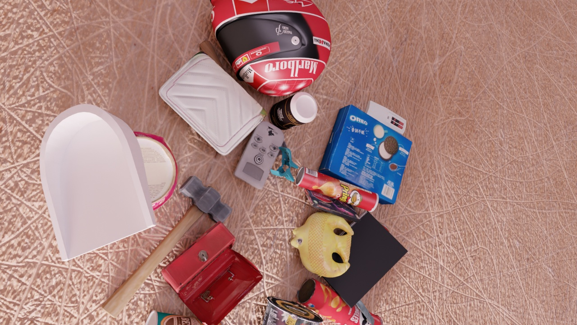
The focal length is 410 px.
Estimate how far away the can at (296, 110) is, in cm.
99.1
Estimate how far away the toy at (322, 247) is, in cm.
102.5
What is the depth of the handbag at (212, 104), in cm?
89.9
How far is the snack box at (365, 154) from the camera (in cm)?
113.2
